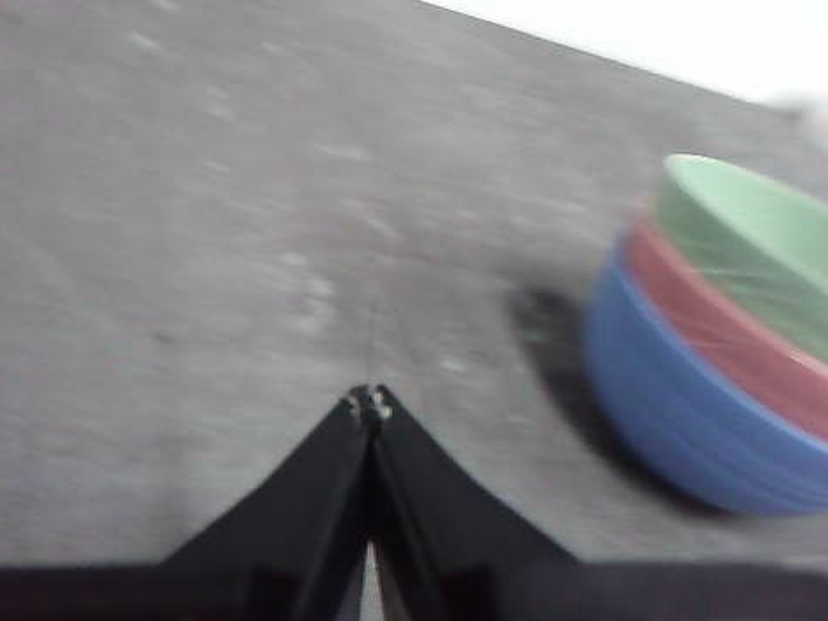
Query: Would a small pan to the left move the blue bowl seen at column 698, row 429 closer to the edge of the picture?
[A] yes
[B] no
Result: A
Query: If the wrist turned the camera away from the blue bowl seen at column 698, row 429, would it be turning right or left?
[A] right
[B] left
Result: B
